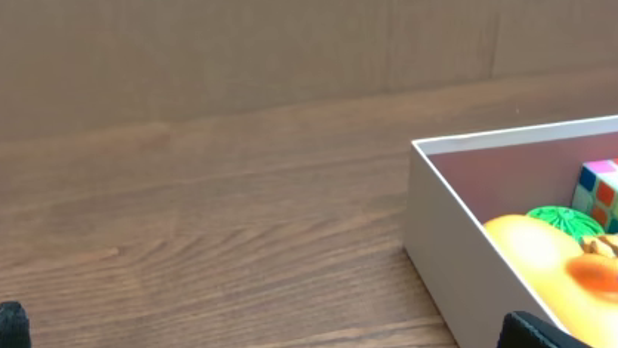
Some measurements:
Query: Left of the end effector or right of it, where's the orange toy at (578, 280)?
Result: Right
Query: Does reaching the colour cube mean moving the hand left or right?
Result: Right
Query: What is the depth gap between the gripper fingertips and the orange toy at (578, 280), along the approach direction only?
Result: 11.7 cm
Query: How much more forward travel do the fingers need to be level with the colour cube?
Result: 20.7 cm
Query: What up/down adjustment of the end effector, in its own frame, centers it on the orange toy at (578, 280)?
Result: Down 8.8 cm
